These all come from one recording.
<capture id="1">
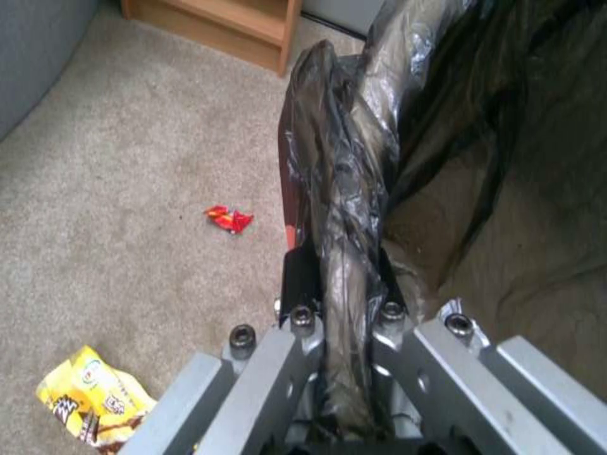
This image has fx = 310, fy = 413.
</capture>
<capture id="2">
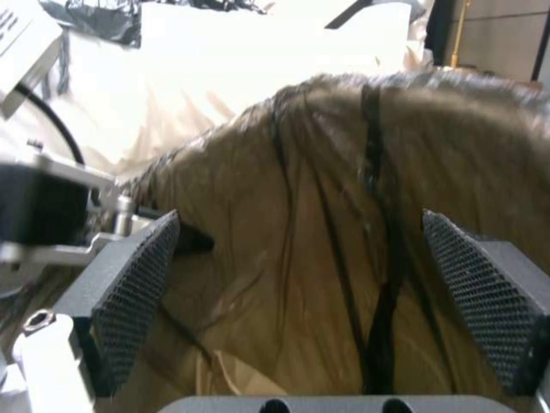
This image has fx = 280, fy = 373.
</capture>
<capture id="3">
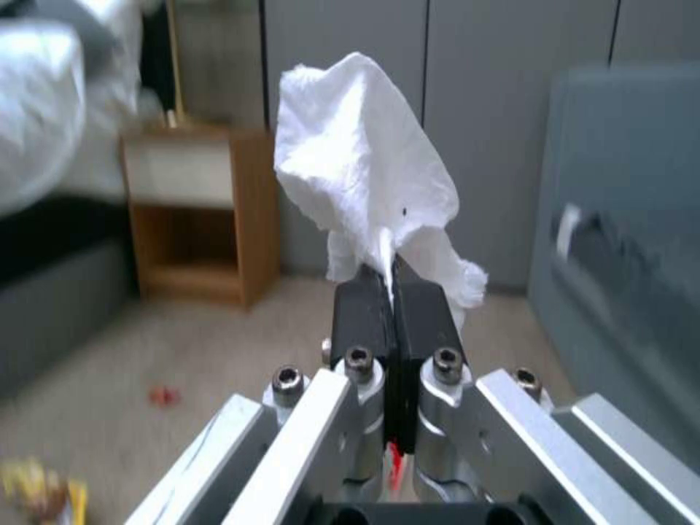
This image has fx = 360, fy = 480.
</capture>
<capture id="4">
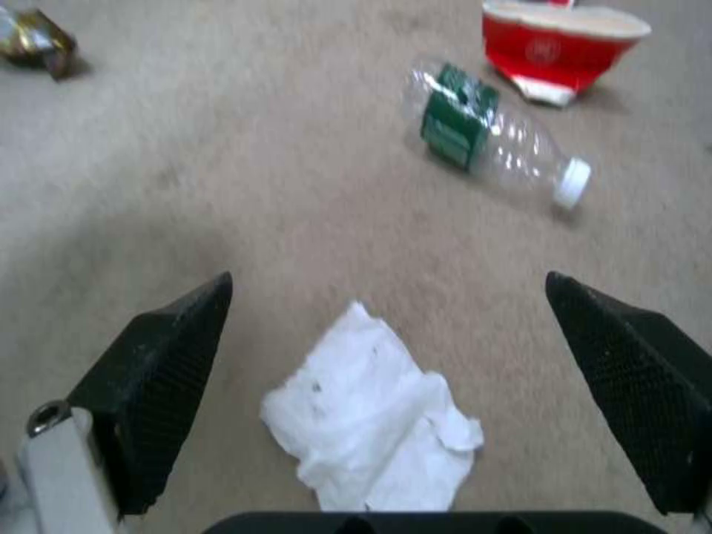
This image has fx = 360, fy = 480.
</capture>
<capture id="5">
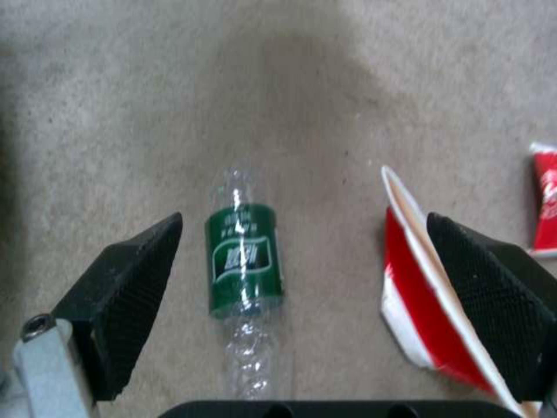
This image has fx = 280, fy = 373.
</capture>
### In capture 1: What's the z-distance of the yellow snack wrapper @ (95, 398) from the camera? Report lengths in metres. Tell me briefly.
0.337 m or so.

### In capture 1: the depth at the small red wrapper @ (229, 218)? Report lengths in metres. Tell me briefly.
It's 0.517 m away.

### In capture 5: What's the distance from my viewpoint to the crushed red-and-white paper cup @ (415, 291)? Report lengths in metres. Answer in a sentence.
The camera is 0.238 m from the crushed red-and-white paper cup @ (415, 291).

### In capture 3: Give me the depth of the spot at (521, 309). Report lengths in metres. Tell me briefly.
1.359 m from the camera.

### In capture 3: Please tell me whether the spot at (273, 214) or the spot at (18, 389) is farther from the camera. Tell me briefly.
The spot at (273, 214) is farther.

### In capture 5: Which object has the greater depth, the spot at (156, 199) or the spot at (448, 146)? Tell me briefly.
The spot at (448, 146) is more distant.

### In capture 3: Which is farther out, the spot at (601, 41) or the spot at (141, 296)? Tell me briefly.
Farther: the spot at (141, 296)

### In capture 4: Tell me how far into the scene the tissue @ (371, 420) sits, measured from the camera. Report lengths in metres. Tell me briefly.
That's 0.217 m.

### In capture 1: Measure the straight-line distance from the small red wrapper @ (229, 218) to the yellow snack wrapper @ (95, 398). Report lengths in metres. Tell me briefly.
Close to 0.257 m.

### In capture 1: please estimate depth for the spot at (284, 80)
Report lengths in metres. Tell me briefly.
Depth: 0.788 m.

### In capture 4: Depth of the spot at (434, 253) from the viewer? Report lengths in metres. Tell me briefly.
Close to 0.294 m.

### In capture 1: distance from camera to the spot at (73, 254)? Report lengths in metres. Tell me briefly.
0.416 m, roughly.

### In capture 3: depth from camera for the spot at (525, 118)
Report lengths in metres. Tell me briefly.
Depth: 1.232 m.

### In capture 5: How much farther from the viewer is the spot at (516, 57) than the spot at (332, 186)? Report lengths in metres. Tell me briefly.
The spot at (516, 57) sits 0.106 m further back.

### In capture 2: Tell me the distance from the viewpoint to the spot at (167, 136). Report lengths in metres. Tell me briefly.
About 0.677 m.

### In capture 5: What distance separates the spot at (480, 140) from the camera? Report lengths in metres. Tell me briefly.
0.329 m or so.

